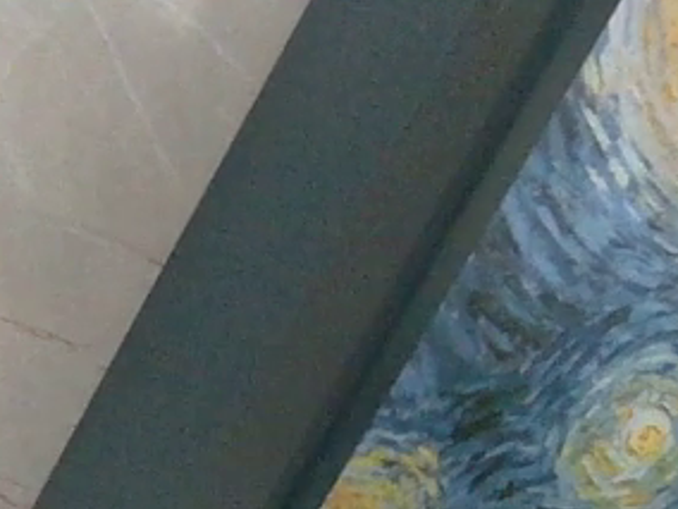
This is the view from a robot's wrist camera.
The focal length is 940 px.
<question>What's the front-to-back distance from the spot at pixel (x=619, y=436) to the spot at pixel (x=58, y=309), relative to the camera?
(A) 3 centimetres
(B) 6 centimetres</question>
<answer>B</answer>
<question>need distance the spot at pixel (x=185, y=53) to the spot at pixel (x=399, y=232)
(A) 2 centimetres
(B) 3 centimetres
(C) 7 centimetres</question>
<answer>C</answer>
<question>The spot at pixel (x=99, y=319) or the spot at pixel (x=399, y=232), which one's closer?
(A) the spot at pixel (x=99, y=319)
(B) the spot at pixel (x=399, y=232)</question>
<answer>B</answer>
